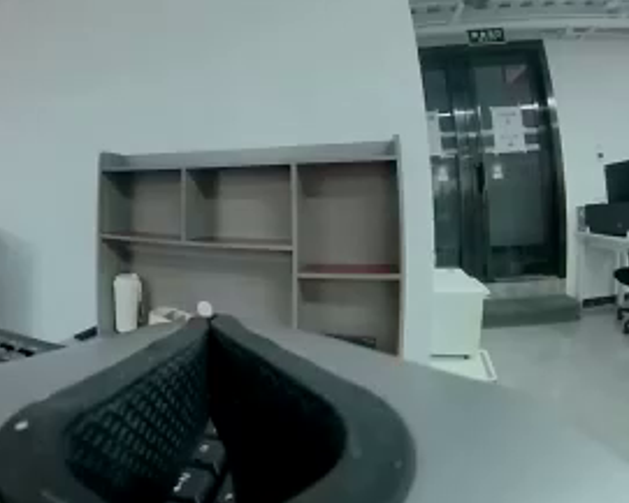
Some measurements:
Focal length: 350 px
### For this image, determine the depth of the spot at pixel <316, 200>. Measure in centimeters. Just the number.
97.6

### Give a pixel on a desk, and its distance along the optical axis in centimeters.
<251, 244>, 89.6 centimetres

